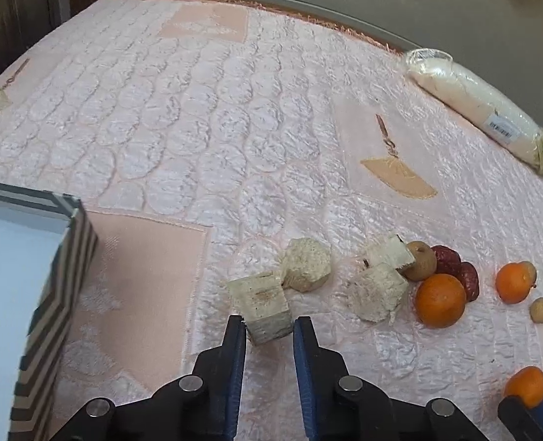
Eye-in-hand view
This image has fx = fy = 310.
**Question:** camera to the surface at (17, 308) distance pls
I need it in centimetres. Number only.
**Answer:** 11.1

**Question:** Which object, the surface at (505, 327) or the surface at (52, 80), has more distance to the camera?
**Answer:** surface at (52, 80)

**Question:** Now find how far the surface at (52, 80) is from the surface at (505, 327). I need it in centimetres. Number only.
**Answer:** 45.6

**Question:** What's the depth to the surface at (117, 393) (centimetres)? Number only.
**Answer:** 10.7

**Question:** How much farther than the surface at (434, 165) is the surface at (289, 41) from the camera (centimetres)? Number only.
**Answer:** 7.0

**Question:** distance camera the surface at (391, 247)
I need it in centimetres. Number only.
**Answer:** 16.0

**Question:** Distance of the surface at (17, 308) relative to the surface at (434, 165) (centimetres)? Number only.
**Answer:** 34.2

